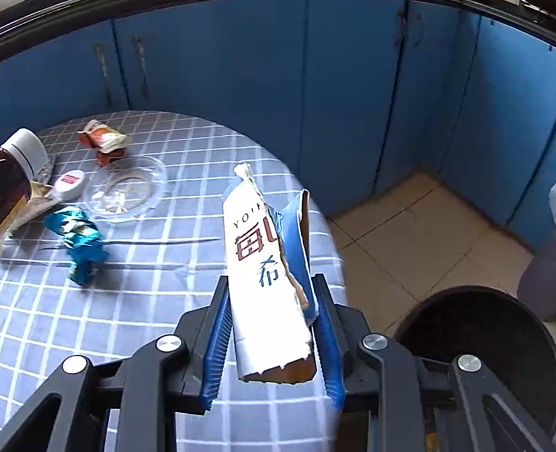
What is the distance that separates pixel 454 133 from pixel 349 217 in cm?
55.8

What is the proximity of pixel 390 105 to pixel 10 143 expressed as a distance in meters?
0.968

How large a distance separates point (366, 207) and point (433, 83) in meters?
0.528

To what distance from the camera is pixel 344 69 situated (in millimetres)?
696

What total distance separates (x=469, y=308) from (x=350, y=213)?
32.94 inches

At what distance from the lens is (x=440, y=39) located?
817 millimetres

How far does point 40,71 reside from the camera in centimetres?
33.9

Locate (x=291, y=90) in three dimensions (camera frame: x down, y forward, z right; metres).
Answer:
(-0.296, 0.652, 0.031)

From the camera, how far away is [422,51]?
800mm

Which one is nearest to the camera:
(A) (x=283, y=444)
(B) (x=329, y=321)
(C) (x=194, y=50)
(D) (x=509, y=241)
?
(B) (x=329, y=321)

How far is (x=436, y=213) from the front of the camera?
45.02 inches

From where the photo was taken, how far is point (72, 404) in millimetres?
51

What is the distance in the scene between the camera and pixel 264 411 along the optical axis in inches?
6.38

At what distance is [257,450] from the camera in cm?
14.6

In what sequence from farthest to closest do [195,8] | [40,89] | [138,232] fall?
[195,8] > [40,89] > [138,232]

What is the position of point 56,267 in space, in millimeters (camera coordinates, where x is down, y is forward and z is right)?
(39, 224, -190)

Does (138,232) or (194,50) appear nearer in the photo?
(138,232)

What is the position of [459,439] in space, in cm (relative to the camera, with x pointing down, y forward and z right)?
(4.7, 4.9, 3.9)

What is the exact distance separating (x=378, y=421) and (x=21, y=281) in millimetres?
291

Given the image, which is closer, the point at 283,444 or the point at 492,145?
the point at 283,444

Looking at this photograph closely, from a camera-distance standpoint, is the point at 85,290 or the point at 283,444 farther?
the point at 85,290

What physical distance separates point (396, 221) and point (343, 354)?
3.673 feet

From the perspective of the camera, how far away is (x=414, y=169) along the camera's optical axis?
1259 millimetres
